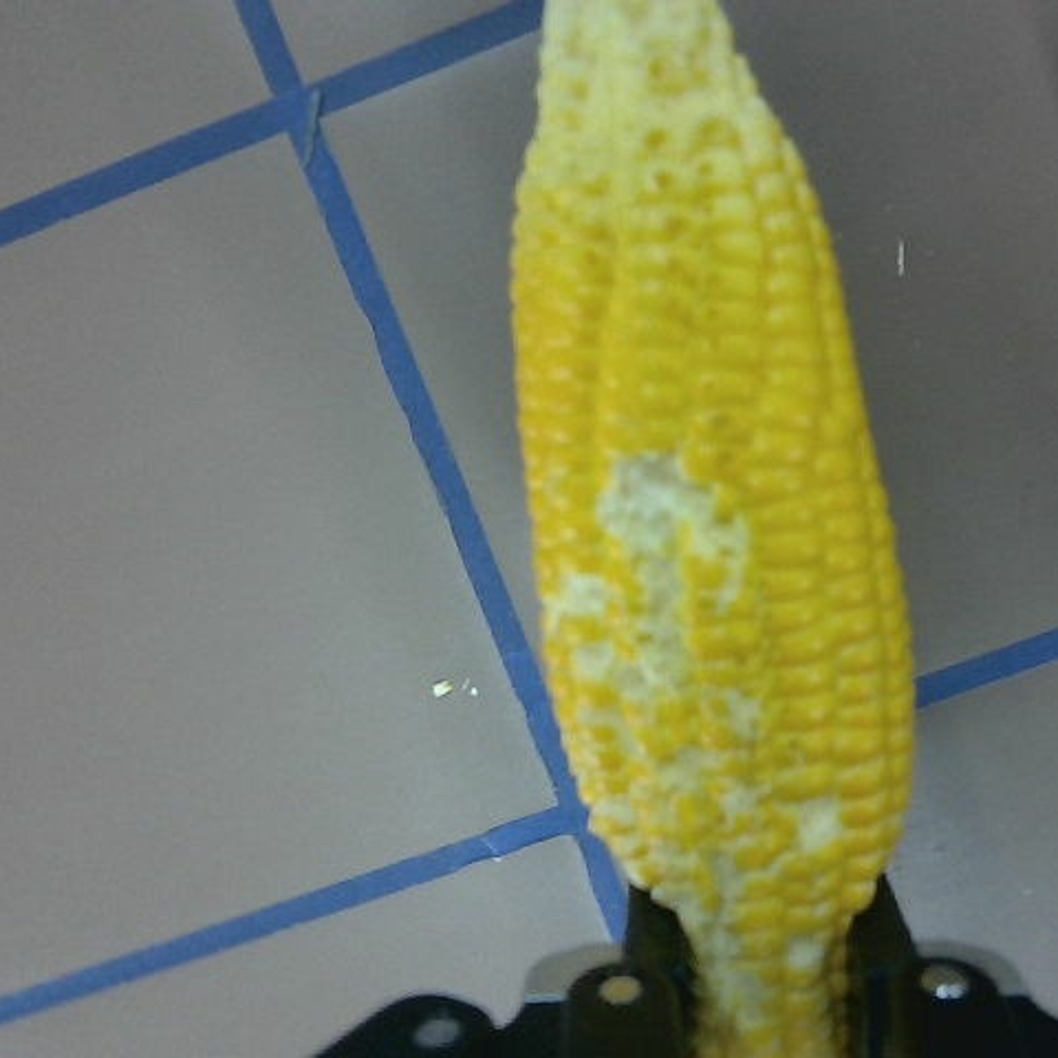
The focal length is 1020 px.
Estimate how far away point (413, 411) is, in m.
0.323
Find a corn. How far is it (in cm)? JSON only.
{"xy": [726, 633], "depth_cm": 11.3}
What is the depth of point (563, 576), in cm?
11.8
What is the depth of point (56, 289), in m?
0.315
